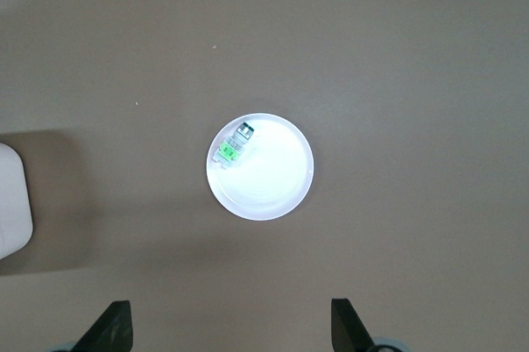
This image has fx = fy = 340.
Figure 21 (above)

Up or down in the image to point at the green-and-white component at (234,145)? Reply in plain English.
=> Up, toward the green-and-white component at (234,145).
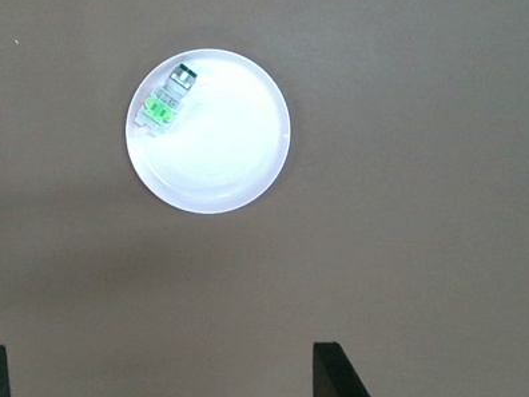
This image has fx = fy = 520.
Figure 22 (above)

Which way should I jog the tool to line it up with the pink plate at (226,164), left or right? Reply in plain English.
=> For the pink plate at (226,164), it's right.
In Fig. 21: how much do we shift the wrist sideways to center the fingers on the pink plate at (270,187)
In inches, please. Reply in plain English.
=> Probably 1.7 inches right.
